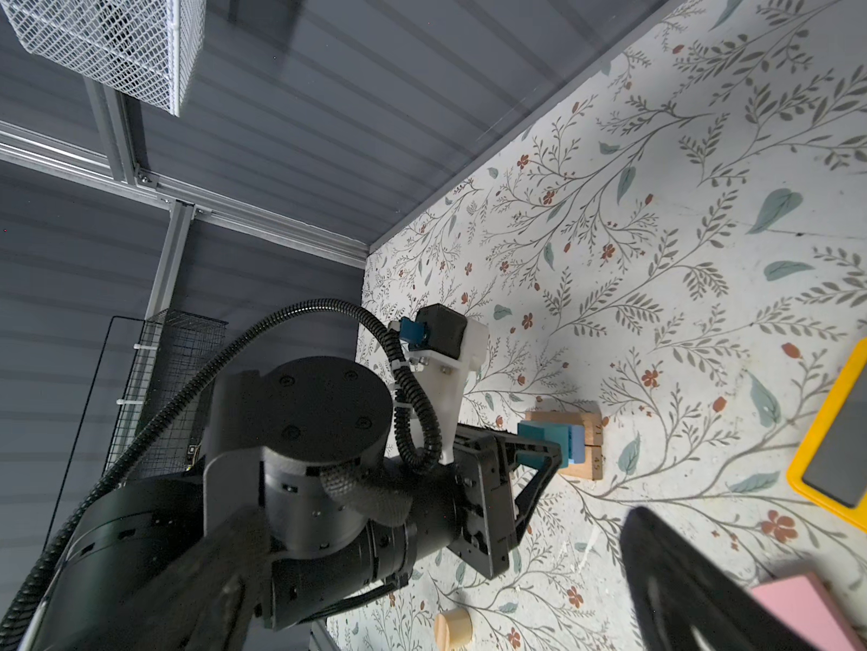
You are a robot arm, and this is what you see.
How far away along the pointing direction is the yellow calculator at [862, 451] from the gripper fingertips? Tell me briefly.
Approx. 2.7 inches.
The pink block at [797, 600]: how far in front of the fingers, along the direction the hand points? Tell me briefly.
It's 1.7 inches.
Before grasping the pink block at [797, 600], what lateral and vertical alignment move is needed? Tell me briefly.
Jog 7.3 inches right and 4.7 inches down.
